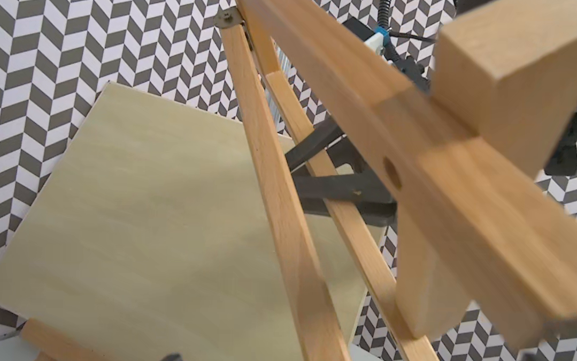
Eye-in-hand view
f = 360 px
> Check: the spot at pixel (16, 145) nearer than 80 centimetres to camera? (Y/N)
Y.
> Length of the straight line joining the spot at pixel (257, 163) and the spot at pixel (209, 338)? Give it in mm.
291 millimetres.
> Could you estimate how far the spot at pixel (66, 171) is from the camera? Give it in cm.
50.7 centimetres.
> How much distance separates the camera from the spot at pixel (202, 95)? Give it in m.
0.700 metres.
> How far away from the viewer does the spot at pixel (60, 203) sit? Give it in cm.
49.4 centimetres.
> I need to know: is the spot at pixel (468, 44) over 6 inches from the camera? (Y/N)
N.
